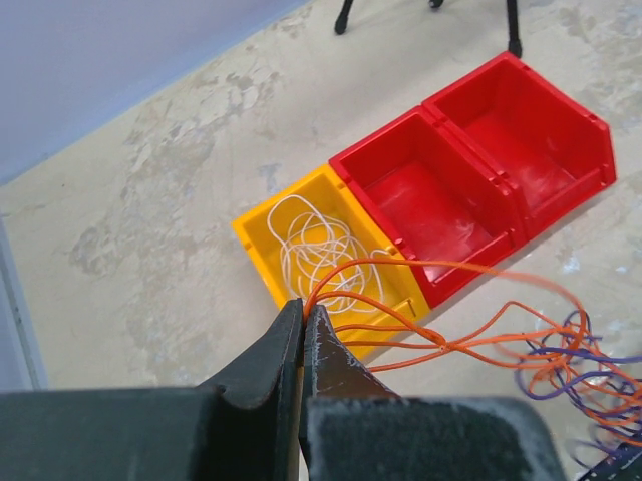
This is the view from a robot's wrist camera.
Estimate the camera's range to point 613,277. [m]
around 0.395 meters
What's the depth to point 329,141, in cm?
around 51.8 centimeters
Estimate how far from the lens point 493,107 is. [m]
around 0.475 meters
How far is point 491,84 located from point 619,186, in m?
around 0.183 meters
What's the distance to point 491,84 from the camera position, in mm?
around 446 millimeters
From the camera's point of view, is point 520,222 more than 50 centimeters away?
no
